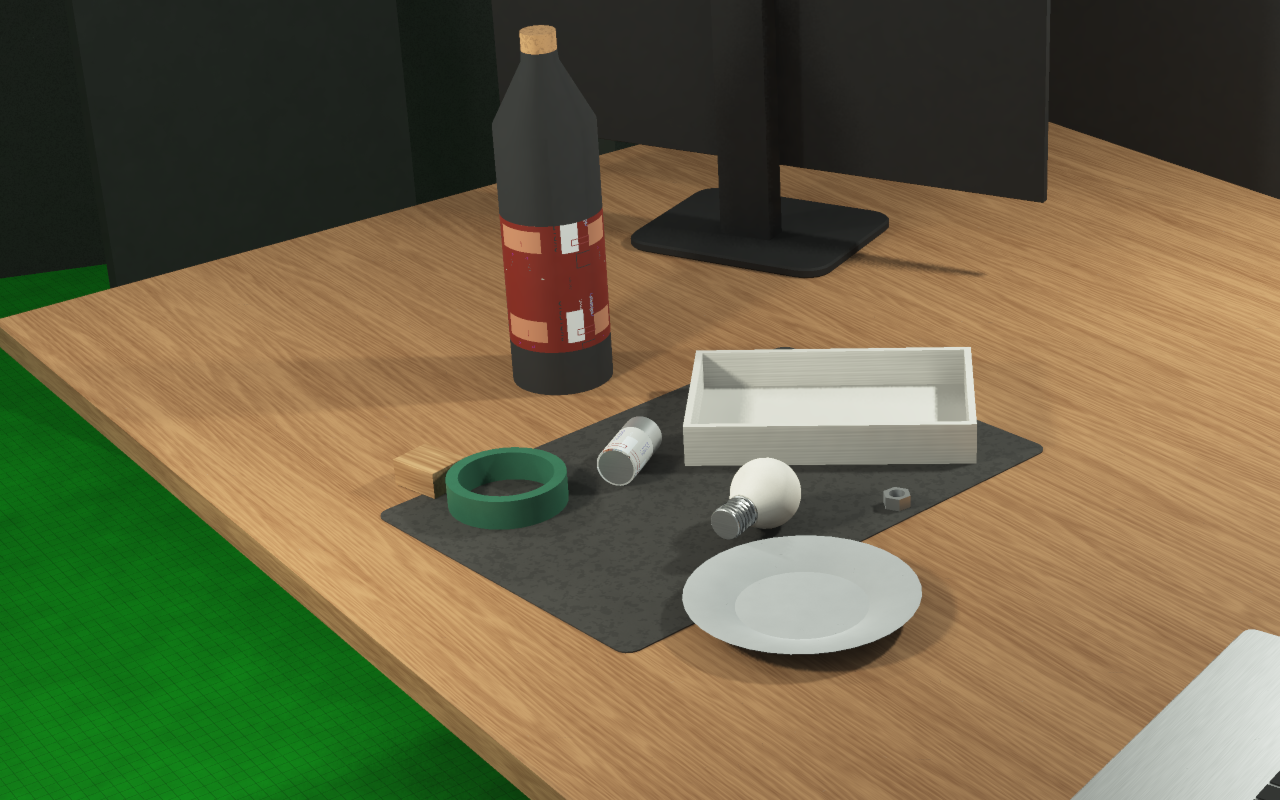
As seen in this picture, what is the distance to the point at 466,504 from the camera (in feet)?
6.072

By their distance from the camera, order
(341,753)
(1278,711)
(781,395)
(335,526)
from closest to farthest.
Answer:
(1278,711)
(335,526)
(781,395)
(341,753)

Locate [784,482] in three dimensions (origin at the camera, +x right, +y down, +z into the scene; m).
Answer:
(0.108, 0.062, 1.799)

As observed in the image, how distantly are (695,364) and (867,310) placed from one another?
0.802 ft

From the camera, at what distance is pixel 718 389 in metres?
2.053

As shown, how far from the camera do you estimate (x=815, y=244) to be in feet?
7.647

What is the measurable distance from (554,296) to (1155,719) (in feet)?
2.293

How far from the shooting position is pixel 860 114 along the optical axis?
89.32 inches

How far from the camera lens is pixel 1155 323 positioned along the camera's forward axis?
2139mm

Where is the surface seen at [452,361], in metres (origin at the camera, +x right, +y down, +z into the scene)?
(-0.168, -0.034, 2.148)

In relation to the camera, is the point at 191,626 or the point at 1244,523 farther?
the point at 191,626

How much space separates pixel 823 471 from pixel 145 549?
168.7cm

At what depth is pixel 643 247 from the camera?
7.750ft

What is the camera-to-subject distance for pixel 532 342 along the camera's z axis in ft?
6.744

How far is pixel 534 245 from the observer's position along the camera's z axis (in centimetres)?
201.4

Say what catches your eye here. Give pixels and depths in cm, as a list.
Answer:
- block [425, 469]: 190.0 cm
- bottle [552, 225]: 200.4 cm

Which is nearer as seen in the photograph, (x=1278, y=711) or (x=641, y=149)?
(x=1278, y=711)

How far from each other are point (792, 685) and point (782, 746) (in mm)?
75
